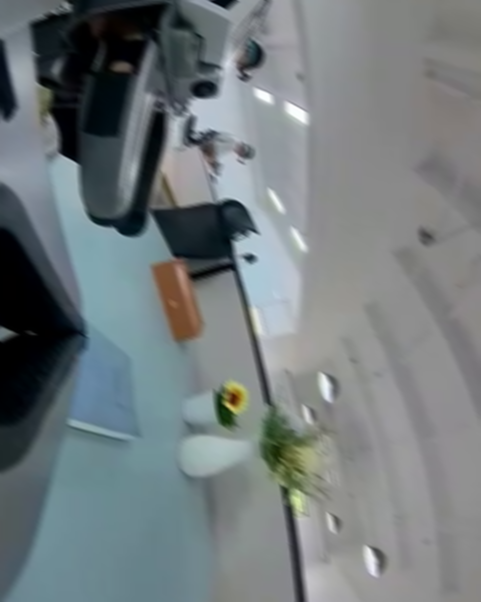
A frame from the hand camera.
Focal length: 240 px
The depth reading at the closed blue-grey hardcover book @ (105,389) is 28.5 centimeters.
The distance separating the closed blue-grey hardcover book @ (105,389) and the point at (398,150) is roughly 357.0 centimeters.
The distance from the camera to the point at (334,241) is 355.5 centimeters.
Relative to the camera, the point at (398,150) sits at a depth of 248.5 centimeters.
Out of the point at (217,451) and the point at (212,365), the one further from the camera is the point at (212,365).
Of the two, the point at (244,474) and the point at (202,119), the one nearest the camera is the point at (244,474).
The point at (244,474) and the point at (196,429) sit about 22.8 centimeters from each other.
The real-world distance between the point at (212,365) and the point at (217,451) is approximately 44.1 centimeters.
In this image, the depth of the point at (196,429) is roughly 67.8 centimeters.
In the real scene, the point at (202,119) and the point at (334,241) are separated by 330.4 centimeters, point to point.
